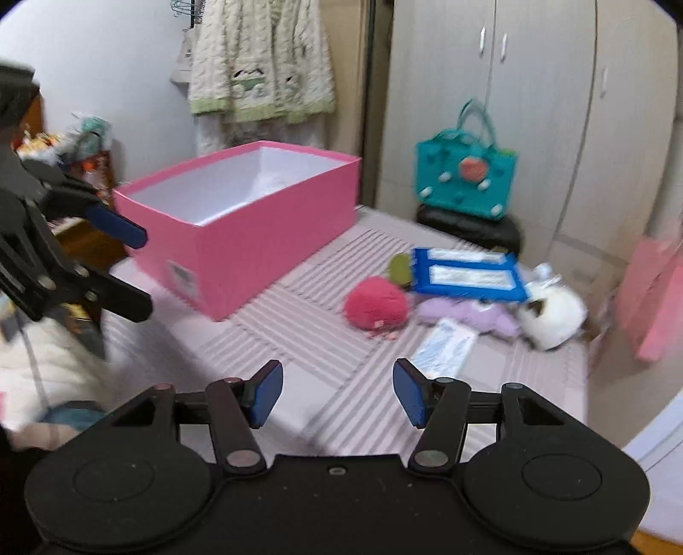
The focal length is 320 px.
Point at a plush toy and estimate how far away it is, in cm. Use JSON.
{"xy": [375, 307], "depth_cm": 30.1}
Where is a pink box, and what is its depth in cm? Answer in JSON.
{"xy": [229, 220], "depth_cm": 26.8}
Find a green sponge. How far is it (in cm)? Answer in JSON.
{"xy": [399, 272], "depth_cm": 36.1}
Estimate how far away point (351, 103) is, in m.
1.14
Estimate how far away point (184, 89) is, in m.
1.22
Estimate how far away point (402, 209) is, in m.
1.19
